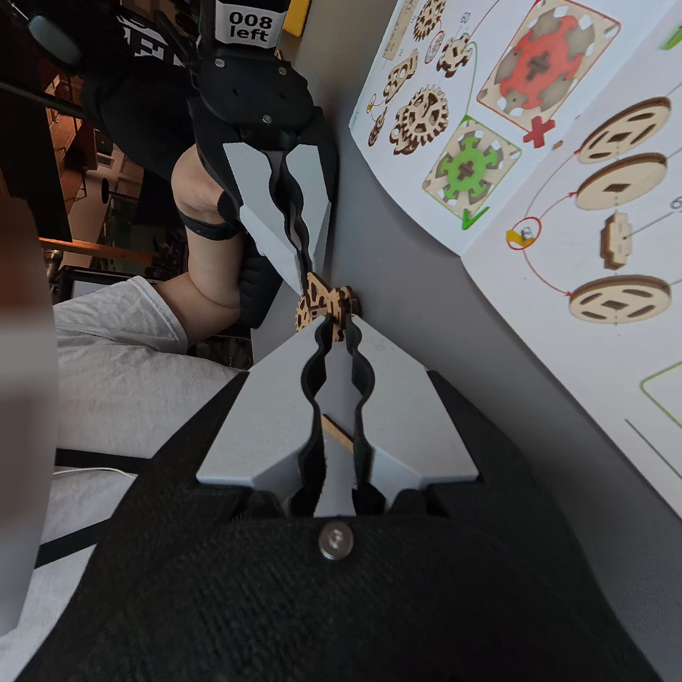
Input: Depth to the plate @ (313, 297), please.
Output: 18 centimeters
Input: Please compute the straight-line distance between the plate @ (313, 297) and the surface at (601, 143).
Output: 14 centimeters
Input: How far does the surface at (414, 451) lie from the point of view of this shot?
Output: 7 centimeters
